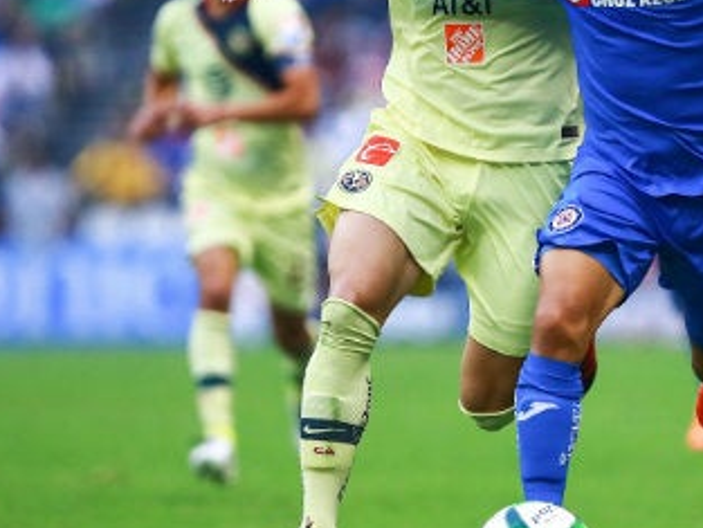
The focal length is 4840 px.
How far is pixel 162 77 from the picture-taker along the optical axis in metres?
28.9

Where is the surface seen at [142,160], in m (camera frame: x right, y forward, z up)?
(-2.55, 59.16, 1.26)

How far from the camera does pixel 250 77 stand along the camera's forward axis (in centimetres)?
2858

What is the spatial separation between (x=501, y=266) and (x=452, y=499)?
7.51m

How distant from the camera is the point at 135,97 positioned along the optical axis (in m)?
62.7

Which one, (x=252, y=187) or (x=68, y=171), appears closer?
(x=252, y=187)

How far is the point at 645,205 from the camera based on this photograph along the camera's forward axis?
16.8 metres

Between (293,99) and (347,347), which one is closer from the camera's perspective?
(347,347)

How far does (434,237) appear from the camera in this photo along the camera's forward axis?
17767 millimetres

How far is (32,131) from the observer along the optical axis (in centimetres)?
6008

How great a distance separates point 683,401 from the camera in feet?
126

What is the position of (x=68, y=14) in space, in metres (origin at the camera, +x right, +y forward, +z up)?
(-3.65, 62.57, 3.22)

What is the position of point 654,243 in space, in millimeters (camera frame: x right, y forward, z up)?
(1057, 16867, 70)

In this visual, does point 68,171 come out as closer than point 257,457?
No

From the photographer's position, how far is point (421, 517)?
23812 mm

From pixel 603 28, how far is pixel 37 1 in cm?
4629

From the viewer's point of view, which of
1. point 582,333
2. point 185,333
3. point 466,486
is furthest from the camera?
point 185,333

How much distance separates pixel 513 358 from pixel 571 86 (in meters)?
1.13

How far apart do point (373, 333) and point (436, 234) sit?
0.60 m

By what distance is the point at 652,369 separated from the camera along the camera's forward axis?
4612cm

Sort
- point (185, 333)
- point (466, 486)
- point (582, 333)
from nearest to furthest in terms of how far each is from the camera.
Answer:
point (582, 333), point (466, 486), point (185, 333)

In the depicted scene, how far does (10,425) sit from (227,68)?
280 inches

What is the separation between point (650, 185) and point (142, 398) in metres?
23.0
